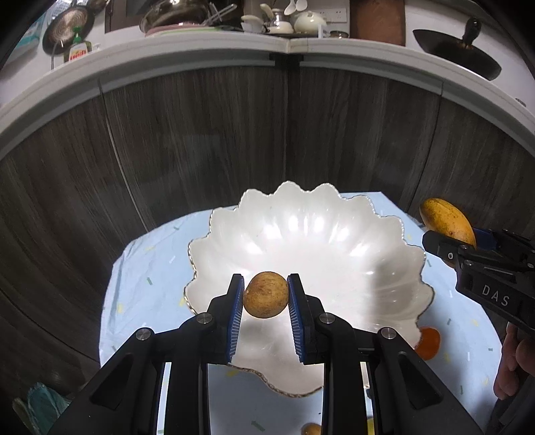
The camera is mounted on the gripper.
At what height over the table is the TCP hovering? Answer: 119 millimetres
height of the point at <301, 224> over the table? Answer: 29 millimetres
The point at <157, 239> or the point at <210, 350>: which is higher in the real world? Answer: the point at <210, 350>
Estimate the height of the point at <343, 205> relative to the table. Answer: 61 millimetres
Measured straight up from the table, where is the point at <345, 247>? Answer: 18 millimetres
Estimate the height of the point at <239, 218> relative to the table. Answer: 53 millimetres
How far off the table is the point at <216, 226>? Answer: 60 millimetres
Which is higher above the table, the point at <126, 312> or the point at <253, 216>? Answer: the point at <253, 216>
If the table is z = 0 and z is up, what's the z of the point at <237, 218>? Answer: 54 millimetres
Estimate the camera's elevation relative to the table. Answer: 231 millimetres
